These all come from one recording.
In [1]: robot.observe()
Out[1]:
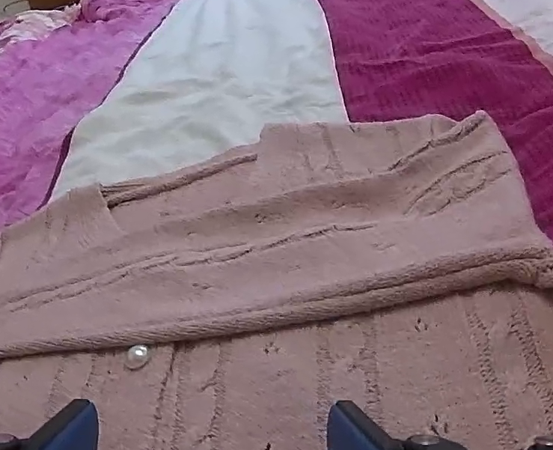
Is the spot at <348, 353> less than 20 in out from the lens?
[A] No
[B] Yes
B
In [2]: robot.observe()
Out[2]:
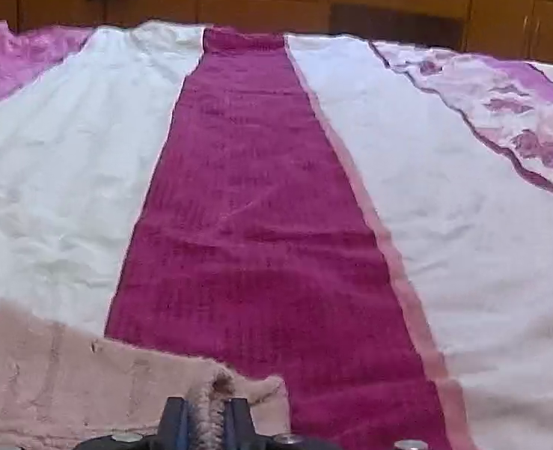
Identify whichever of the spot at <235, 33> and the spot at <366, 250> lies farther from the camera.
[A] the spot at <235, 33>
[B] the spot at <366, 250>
A
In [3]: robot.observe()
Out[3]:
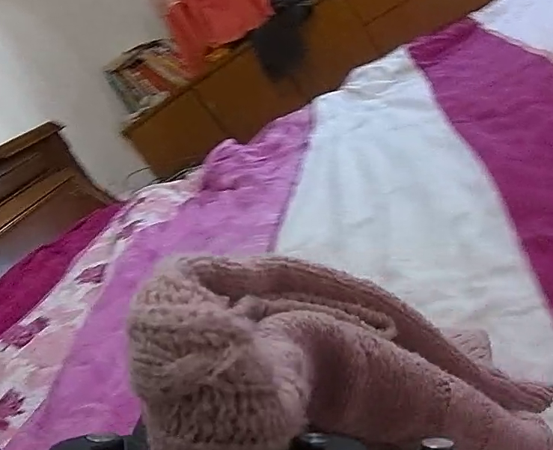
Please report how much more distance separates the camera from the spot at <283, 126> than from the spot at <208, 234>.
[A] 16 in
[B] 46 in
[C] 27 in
A
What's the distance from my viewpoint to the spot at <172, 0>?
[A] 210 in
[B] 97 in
B
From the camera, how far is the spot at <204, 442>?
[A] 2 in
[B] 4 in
B
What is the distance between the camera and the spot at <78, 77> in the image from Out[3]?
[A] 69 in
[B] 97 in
B
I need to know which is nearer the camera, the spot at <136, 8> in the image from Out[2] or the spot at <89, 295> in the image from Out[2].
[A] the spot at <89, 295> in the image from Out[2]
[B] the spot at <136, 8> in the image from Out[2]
A
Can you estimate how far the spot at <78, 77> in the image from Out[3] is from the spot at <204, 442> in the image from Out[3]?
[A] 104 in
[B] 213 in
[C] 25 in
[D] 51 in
A
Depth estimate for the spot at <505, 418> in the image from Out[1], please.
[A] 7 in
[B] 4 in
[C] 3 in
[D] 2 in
A
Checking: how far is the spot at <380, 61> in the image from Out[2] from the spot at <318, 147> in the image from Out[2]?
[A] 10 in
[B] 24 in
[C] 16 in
B
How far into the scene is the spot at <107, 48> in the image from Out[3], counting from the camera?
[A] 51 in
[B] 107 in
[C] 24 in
B
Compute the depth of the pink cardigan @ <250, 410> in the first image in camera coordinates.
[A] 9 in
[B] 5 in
A
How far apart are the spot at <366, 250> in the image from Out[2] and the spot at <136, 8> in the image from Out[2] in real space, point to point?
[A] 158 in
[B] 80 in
B
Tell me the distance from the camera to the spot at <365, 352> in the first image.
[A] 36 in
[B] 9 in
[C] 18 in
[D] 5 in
B
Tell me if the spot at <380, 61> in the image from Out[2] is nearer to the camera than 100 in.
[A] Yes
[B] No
A
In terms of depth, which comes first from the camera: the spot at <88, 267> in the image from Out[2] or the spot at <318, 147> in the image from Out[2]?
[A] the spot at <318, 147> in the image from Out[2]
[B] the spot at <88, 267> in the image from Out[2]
B
